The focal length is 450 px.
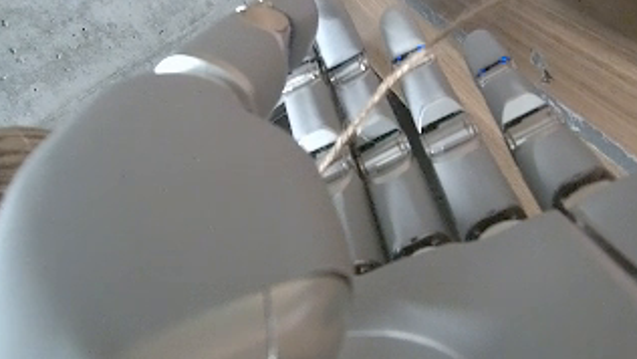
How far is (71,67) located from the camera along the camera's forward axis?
0.81 metres

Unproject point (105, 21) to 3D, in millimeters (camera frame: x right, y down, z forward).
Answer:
(-351, -247, 781)

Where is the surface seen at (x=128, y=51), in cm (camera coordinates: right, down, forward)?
(-33.0, -21.1, 82.0)

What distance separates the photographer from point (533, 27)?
9.90 inches

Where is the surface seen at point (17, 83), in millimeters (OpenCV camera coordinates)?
(-492, -150, 795)

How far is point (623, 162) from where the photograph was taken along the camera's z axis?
241 millimetres

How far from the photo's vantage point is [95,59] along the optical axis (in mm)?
811

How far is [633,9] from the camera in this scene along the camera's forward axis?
0.17 meters

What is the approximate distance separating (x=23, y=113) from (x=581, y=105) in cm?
87.7

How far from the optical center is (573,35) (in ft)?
0.72

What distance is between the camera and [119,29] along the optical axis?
0.80m

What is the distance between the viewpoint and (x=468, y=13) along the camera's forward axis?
0.993 ft

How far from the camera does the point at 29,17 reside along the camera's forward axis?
2.434 feet
